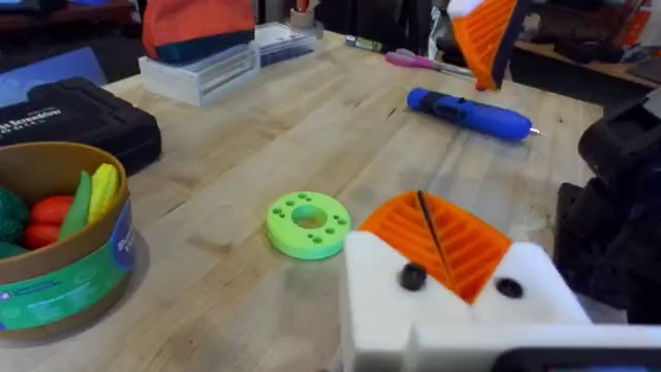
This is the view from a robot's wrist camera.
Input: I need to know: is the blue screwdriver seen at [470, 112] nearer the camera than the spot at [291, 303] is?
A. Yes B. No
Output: B
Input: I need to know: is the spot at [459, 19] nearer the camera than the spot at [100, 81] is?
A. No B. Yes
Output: B
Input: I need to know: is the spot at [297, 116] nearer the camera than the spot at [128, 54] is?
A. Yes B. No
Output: A
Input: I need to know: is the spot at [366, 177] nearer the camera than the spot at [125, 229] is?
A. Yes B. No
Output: B
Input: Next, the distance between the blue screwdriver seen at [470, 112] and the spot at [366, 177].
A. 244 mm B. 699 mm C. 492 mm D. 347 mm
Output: A
